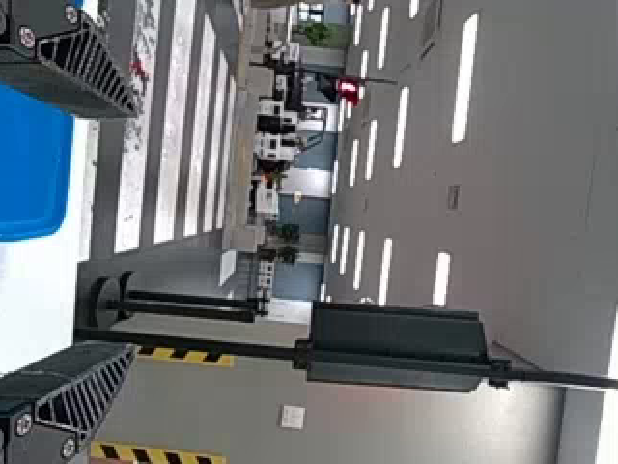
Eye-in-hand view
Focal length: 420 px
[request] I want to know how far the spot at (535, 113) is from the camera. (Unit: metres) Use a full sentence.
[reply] The distance between the camera and the spot at (535, 113) comes out to 2.99 m.
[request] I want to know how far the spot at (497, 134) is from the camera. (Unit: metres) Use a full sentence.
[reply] The distance between the camera and the spot at (497, 134) comes out to 3.49 m.
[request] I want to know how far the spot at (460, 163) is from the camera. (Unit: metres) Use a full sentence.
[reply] The distance between the camera and the spot at (460, 163) comes out to 4.18 m.
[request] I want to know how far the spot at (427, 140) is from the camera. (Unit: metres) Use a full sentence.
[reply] The distance between the camera and the spot at (427, 140) comes out to 5.21 m.
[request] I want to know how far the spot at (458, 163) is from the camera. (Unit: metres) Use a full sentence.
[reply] The distance between the camera and the spot at (458, 163) comes out to 4.22 m.
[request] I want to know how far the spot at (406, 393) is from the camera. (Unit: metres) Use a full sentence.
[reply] The distance between the camera and the spot at (406, 393) comes out to 2.32 m.
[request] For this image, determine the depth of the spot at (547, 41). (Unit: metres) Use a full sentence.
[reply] The depth at the spot at (547, 41) is 2.91 m.
